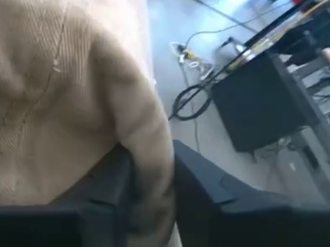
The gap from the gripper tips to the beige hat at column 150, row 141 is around 2cm.
